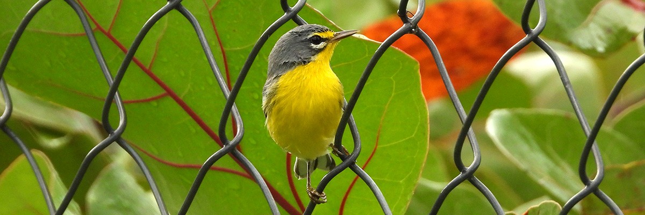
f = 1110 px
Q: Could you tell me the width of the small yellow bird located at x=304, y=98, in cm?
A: about 4.0 cm
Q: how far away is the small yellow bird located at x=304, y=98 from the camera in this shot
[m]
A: about 0.545 m
